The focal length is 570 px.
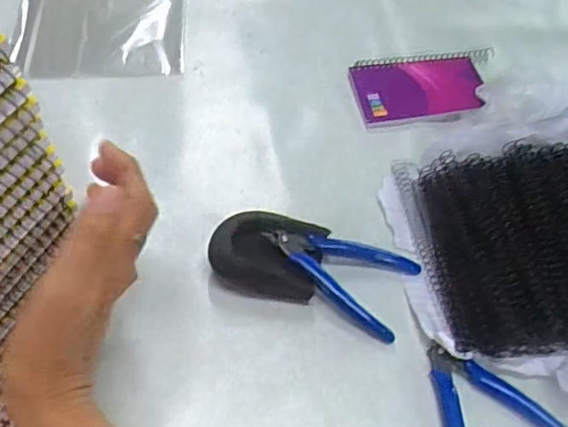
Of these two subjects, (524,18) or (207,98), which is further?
(524,18)

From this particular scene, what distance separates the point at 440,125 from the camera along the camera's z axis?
503 millimetres

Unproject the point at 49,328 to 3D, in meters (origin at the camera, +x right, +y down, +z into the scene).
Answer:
(-0.117, 0.057, 0.282)

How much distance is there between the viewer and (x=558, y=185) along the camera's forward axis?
0.438 m

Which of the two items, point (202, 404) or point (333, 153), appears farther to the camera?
point (333, 153)

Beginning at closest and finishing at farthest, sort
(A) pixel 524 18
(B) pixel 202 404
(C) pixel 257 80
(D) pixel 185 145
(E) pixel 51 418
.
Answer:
(E) pixel 51 418
(B) pixel 202 404
(D) pixel 185 145
(C) pixel 257 80
(A) pixel 524 18

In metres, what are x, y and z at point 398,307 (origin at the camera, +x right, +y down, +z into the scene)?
(0.087, 0.071, 0.429)

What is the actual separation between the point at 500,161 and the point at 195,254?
253mm

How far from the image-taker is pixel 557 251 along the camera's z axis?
0.406 m

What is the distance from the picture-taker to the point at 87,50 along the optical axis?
556 mm

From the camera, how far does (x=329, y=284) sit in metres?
0.425

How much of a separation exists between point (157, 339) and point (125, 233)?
122mm

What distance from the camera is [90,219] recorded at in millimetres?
295

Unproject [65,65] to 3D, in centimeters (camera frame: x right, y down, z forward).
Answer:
(-21.0, -14.2, 54.5)

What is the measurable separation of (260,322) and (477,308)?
154 mm

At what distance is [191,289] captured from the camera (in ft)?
1.397

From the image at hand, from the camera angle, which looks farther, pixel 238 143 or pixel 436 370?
pixel 238 143

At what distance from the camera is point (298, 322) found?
1.369 feet

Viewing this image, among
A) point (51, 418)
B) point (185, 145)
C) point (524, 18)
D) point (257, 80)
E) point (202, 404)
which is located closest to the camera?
point (51, 418)

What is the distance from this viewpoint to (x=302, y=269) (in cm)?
42.9

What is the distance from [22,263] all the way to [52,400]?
7.4cm

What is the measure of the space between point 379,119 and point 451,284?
0.585ft

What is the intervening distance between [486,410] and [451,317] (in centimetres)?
6.6
